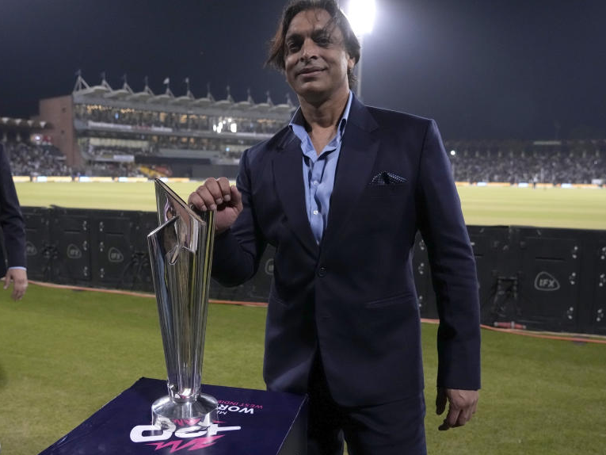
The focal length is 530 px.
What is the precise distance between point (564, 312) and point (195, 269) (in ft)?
20.0

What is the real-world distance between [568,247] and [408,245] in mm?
5241

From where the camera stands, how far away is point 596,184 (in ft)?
193

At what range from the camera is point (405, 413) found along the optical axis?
1.67m

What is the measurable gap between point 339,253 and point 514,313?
17.5ft

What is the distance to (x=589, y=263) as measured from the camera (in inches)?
241

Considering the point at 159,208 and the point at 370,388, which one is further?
the point at 370,388

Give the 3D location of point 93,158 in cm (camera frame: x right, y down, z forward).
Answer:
(-2798, -917, 7069)

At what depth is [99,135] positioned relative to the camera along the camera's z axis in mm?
73680

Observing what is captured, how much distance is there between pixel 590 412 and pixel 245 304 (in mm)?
4264

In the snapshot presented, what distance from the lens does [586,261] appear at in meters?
6.13

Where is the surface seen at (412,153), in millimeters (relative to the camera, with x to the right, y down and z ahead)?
(332, -225, 1634)

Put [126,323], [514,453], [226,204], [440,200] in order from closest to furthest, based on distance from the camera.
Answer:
[226,204], [440,200], [514,453], [126,323]

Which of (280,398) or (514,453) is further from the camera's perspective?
(514,453)

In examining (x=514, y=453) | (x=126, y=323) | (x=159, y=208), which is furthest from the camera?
(x=126, y=323)

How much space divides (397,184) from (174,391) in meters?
0.86

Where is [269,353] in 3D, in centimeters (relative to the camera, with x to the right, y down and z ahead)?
(-11, 42, 179)

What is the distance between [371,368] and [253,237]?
589mm

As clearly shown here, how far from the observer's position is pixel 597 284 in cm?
608

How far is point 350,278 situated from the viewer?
1.63 metres

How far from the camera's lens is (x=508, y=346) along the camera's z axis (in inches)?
221

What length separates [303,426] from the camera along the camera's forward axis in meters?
1.31

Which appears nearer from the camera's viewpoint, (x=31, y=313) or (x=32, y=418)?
(x=32, y=418)
